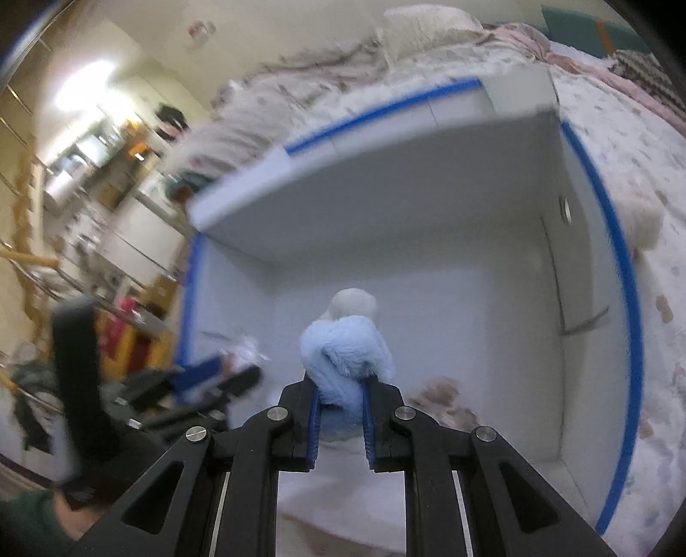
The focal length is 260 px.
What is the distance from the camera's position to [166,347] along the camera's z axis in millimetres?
1266

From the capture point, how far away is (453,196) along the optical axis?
0.600 ft

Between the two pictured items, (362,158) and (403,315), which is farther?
(403,315)

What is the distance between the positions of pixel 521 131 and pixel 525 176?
4.5cm

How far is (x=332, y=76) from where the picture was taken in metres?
0.890

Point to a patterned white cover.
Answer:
(634, 163)

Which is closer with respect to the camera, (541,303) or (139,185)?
(541,303)

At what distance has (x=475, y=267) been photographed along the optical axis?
211 millimetres

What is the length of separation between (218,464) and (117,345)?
6.209 ft

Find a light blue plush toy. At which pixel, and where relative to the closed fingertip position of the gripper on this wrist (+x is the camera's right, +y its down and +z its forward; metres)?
(347, 347), offset (0.001, -0.016, -0.025)

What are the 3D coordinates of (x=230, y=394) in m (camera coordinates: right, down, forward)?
(-0.076, 0.067, 0.161)

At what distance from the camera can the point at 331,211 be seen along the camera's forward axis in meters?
0.221

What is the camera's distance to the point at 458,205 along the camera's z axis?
192 mm

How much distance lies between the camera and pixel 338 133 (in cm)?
35.7

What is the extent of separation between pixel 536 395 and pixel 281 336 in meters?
0.277

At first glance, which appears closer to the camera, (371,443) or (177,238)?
(371,443)

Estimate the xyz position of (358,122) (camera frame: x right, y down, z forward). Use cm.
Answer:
(2.7, -26.5, 33.7)

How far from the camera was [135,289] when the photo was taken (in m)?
1.874

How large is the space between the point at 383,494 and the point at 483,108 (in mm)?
464
